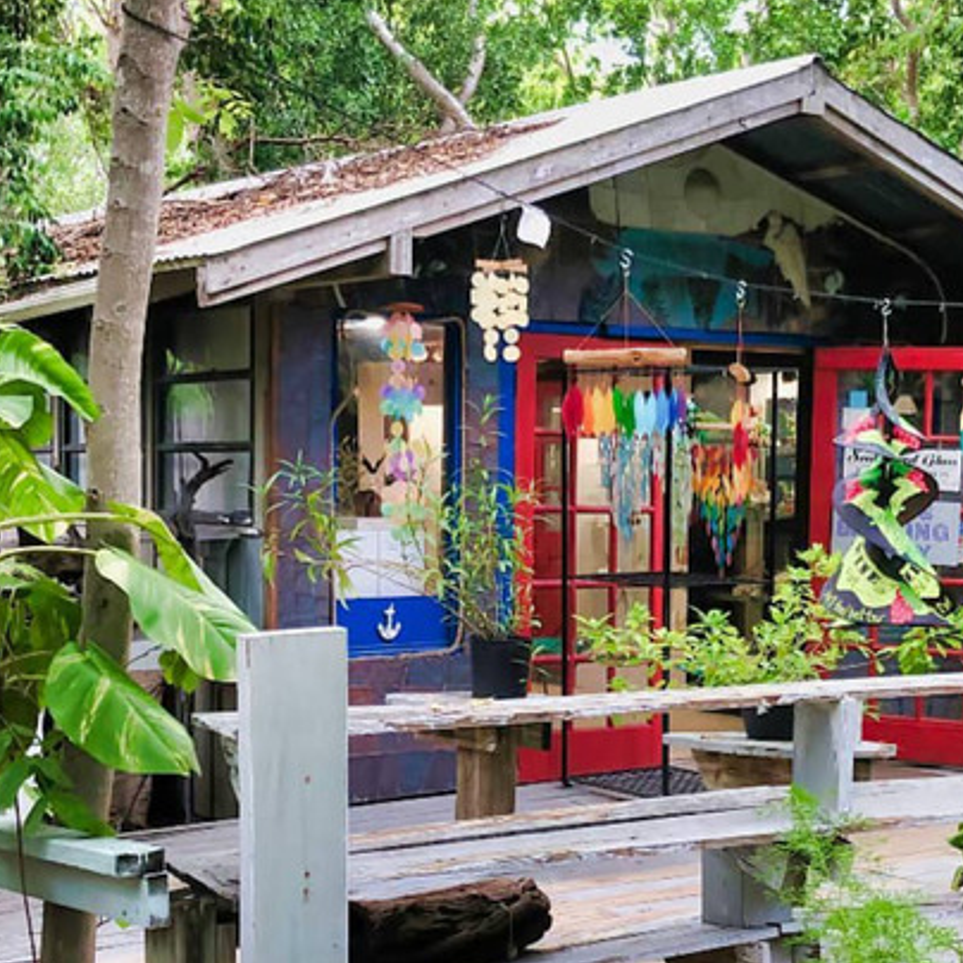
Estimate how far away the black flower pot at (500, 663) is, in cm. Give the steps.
Edge pixels: (500, 636), (500, 699)
Physical size ≈ 25.6 cm
Apparent size = 699 − 636 = 63 px
Focal length ≈ 1580 px
Distance from the camera = focal length × physical size / apparent size = 1580 × 25.6 / 63 = 642.0 cm
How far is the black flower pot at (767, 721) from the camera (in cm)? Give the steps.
Edge pixels: (743, 723), (794, 723)
Physical size ≈ 19.3 cm
Apparent size = 794 − 743 = 51 px
Distance from the camera = focal length × physical size / apparent size = 1580 × 19.3 / 51 = 597.9 cm
